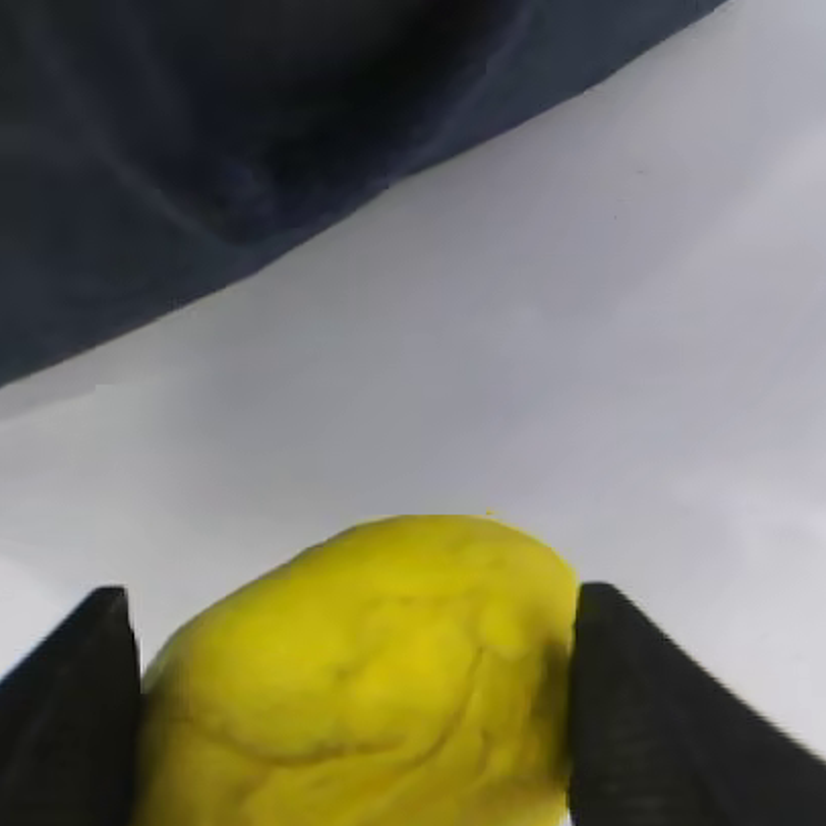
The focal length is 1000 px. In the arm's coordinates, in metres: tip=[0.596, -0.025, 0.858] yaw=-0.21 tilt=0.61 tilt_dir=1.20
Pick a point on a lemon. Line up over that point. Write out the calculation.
Lemon: at (357, 749)
Going straight down, the gripper lands at: (350, 654)
Error right in the picture ≈ -0.001 m
Error up in the picture ≈ -0.009 m
Picture right, in the arm's axes = (cos(yaw), sin(yaw)) = (cos(-0.21), sin(-0.21)) = (0.978, -0.208)
Picture up, in the arm's axes = (-sin(yaw), cos(yaw)) = (0.208, 0.978)
Move = error right × picture right + error up × picture up = -0.001 × (0.978, -0.208) + (-0.009) × (0.208, 0.978) = (-0.003, -0.009) m
Goal = tip + move = (0.596, -0.025) + (-0.003, -0.009) = (0.593, -0.034) m
Distance to move = √((-0.003)² + (-0.009)²) = 0.009 m
Already lined up (within 0.02 m)? 0.009 < 0.02, so yes
